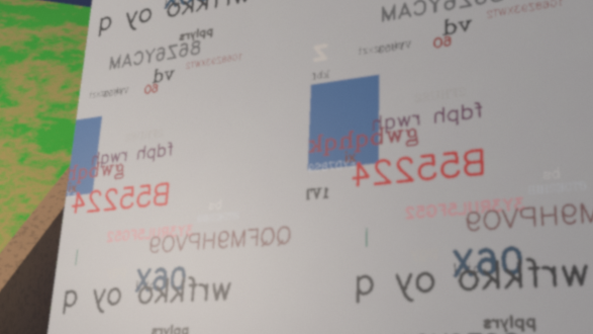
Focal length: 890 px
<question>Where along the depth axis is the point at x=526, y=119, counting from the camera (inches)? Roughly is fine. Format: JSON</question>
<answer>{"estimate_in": 8}</answer>
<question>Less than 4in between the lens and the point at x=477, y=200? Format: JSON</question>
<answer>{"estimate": false}</answer>
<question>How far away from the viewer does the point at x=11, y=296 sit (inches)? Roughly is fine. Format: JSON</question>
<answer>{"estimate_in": 11}</answer>
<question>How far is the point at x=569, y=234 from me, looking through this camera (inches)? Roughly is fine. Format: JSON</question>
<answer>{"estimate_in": 8}</answer>
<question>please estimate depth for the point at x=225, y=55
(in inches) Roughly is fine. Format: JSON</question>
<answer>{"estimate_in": 10}</answer>
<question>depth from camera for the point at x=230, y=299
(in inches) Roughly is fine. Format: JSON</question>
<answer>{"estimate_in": 9}</answer>
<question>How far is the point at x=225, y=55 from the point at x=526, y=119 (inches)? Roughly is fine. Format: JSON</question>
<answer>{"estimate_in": 3}</answer>
